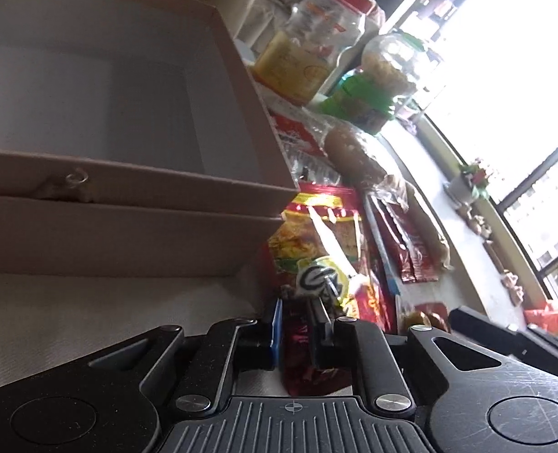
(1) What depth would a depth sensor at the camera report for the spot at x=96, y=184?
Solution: 91 mm.
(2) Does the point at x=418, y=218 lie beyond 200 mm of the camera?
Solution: Yep.
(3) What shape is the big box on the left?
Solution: It is rectangular, with straight sides and square corners.
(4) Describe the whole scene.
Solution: A black gripper reaches in from the bottom of the view towards a cluttered pale surface. A box stands on the left, with shiny packets and clear containers beside it. Bright light comes through a window on the right, where there is a ledge with a small plant on it.
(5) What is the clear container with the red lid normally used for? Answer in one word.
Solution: Storage
